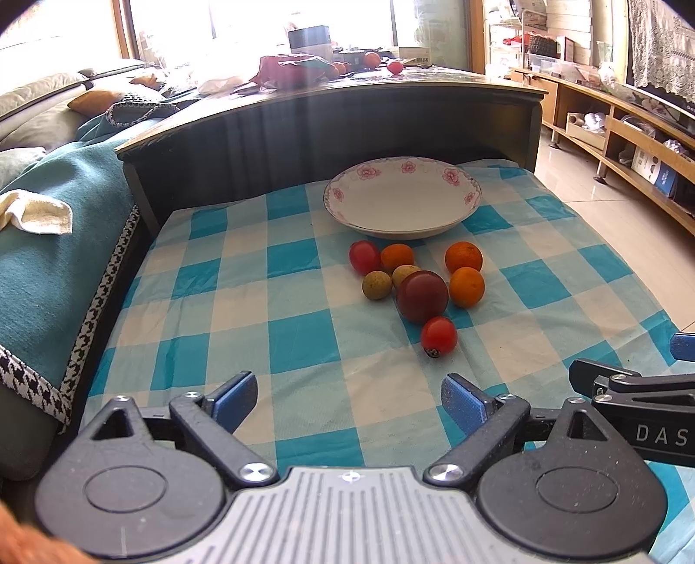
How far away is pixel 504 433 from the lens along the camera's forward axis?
2.79 inches

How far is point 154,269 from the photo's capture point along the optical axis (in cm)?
35.3

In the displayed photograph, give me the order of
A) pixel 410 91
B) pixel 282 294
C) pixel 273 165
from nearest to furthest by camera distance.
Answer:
1. pixel 282 294
2. pixel 410 91
3. pixel 273 165

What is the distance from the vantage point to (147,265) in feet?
1.186

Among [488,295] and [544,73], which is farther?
[544,73]

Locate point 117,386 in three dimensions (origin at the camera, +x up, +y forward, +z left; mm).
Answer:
(-79, 232, 212)

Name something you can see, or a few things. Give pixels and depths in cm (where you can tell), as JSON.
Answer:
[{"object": "longan", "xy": [404, 273]}, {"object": "checked cloth", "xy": [243, 313], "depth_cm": 29.1}, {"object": "plate", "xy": [402, 198], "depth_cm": 38.6}]

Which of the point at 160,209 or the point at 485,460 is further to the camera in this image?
the point at 160,209

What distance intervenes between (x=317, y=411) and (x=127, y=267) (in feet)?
1.111

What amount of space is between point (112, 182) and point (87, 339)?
230mm

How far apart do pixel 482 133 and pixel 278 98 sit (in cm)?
30.1

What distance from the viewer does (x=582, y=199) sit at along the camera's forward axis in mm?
917

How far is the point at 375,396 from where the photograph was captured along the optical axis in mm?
221

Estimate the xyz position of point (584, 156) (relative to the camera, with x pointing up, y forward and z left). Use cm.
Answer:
(74.6, 121.5, -121.4)

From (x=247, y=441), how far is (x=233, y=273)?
0.191m

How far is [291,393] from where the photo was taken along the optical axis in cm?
22.8

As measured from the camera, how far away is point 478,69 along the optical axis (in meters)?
2.076

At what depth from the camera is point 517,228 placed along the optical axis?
33.2cm
